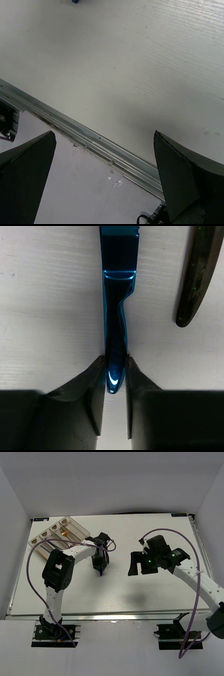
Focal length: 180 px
Distance of the point at (x=175, y=289) from camera < 210 mm? Yes or no?

yes

Distance of the dark slim utensil at pixel (x=200, y=277) from camera < 200 mm? Yes or no?

yes

Distance of the blue knife at pixel (x=117, y=296) from camera < 79 mm? Yes or no?

no

